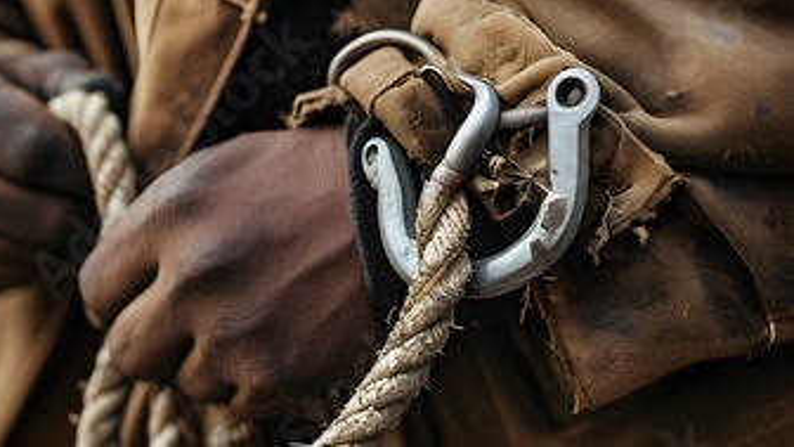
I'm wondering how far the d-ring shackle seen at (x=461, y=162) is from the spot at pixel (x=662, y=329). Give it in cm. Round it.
9 cm
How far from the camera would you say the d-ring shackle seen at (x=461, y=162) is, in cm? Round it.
87 cm
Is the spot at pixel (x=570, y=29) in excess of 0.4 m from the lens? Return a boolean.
true
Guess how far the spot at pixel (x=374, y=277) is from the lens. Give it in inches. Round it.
36 in
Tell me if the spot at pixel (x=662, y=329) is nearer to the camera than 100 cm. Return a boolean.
true
